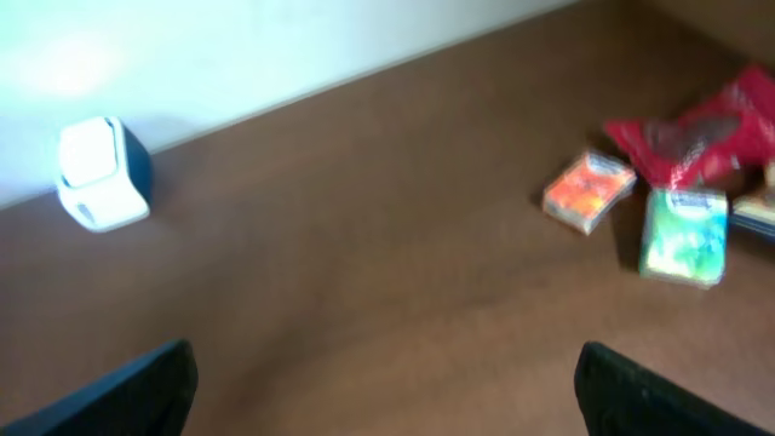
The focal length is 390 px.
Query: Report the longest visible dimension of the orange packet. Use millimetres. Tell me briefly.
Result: About 86 millimeters.
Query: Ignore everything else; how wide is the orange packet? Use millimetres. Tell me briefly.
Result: Maybe 59 millimeters.
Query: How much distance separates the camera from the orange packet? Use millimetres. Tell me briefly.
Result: Close to 381 millimeters.
